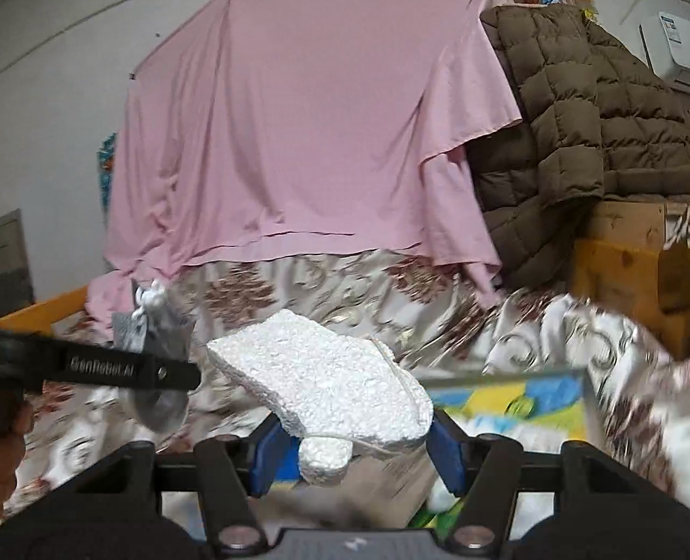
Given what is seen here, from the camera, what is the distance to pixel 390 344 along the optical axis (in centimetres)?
63.1

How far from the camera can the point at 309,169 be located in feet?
3.519

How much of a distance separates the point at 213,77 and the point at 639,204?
1160 millimetres

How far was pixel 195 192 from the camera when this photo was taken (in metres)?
1.088

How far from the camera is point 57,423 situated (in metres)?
0.425

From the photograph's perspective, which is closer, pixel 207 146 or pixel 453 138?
pixel 453 138

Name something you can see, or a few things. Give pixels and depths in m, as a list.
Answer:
- mask (154, 327): 0.210 m

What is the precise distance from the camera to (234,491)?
0.219ft

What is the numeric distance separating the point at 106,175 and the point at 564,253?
4.544 feet

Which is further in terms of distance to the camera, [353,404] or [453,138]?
[453,138]

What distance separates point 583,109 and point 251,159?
2.778 ft

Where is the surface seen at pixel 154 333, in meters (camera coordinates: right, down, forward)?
(-0.109, 0.028, 0.209)

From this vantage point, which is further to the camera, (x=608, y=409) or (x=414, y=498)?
(x=608, y=409)

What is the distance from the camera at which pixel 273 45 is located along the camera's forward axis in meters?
1.063

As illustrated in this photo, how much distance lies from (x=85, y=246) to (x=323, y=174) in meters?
0.918

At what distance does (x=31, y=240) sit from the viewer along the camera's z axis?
49.56 inches

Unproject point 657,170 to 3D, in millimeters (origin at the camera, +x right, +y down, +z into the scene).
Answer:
(553, -216, 535)

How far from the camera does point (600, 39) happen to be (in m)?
0.687
